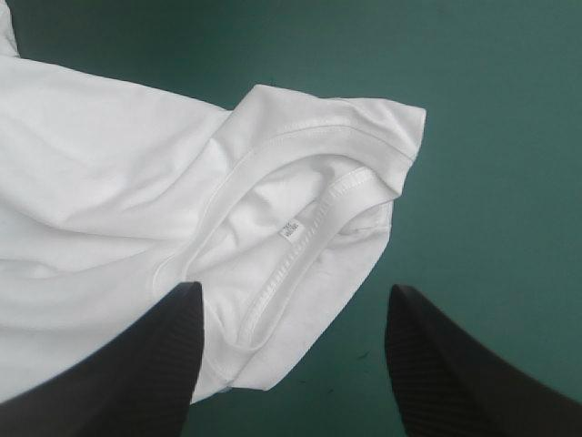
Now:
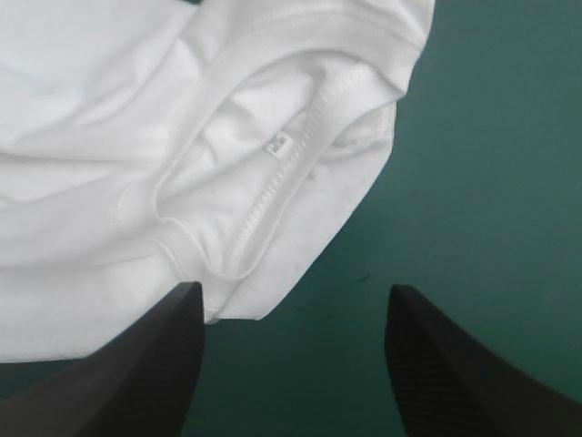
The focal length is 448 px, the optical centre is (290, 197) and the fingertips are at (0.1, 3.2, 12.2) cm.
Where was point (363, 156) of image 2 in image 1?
[364, 244]
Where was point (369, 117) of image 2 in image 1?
[370, 212]
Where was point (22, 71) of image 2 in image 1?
[76, 158]
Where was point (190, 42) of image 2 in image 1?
[221, 142]
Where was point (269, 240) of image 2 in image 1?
[280, 316]
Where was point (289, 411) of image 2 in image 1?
out of view
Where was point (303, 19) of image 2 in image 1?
[317, 130]
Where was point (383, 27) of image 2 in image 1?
[382, 140]
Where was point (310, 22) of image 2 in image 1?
[323, 132]
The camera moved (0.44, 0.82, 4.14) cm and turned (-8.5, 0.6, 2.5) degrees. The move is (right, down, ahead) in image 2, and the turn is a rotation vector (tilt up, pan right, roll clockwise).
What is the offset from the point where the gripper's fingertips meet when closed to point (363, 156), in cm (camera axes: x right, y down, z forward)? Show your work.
Match in image 1: (364, 244)
Lens distortion: small
With the camera's turn undone = (364, 244) rotated by (8.5, -0.6, -2.5) degrees = (359, 174)
Shift in y = 174 − 156 = 18 px
Pixels from centre = 174 − 197 = -23 px
Depth = (focal length × move down − pixels from centre × move ahead) / shift = (448 × 0.82 − (-23) × 4.14) / 18 = (367.36 − (-95.22)) / 18 = 462.58 / 18 = 25.7 cm
Right of the camera = (x − centre x) × depth / focal length = (363 − 290) × 25.7 / 448 = 4.2 cm
Down from the camera = (y − centre y) × depth / focal length = (156 − 197) × 25.7 / 448 = -2.4 cm
Offset = (right, down, depth) − fingertips = (4.2, -2.4, 25.7) − (0.1, 3.2, 12.2) = (4.1, -5.6, 13.5) cm
Between the fingers? no
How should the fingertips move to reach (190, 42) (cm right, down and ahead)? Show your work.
Match in image 1: (221, 142)
Lens distortion: small
With the camera's turn undone = (221, 142) rotated by (8.5, -0.6, -2.5) degrees = (210, 76)
Shift in y = 76 − 42 = 34 px
Pixels from centre = 76 − 197 = -121 px
Depth = (focal length × move down − pixels from centre × move ahead) / shift = (448 × 0.82 − (-121) × 4.14) / 34 = (367.36 − (-500.94)) / 34 = 868.3 / 34 = 25.5 cm
Right of the camera ≈ -5.6 cm
Down from the camera ≈ -8.7 cm
Offset = (right, down, depth) − fingertips = (-5.6, -8.7, 25.5) − (0.1, 3.2, 12.2) = (-5.7, -11.9, 13.3) cm
Between the fingers? no
